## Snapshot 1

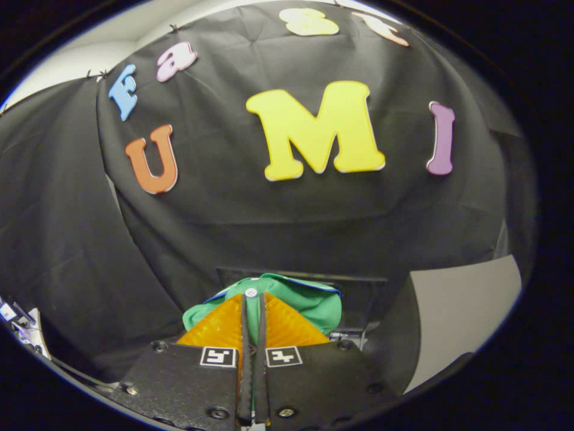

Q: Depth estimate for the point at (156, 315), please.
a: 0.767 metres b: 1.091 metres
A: a
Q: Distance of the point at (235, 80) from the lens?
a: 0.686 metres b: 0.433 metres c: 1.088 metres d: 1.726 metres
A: b
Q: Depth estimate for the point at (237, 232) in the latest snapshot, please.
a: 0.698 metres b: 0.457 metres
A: a
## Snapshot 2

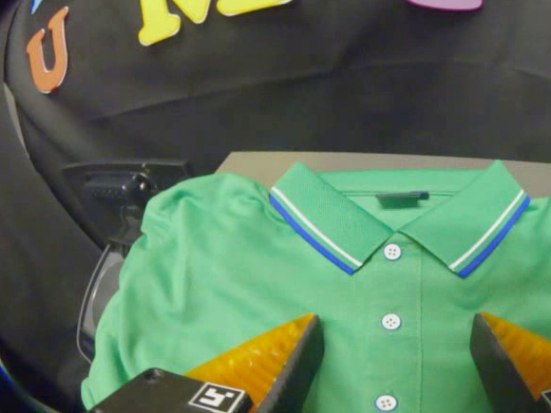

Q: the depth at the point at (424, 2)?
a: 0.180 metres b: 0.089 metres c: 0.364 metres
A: c
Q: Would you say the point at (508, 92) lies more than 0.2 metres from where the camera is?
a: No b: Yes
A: b
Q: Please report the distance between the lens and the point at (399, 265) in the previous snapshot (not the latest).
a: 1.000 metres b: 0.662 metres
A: b
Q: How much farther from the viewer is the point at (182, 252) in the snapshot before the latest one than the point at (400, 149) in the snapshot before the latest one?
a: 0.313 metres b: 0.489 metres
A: a
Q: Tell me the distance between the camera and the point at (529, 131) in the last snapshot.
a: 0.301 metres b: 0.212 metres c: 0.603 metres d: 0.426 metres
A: d
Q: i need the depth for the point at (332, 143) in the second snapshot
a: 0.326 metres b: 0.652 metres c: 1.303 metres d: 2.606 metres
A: b
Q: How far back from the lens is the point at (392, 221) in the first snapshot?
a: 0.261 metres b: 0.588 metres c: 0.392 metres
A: b
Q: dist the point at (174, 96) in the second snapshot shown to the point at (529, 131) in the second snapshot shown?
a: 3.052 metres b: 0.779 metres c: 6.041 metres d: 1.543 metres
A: b
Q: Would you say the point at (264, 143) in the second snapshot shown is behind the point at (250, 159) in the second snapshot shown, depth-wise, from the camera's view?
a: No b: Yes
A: b
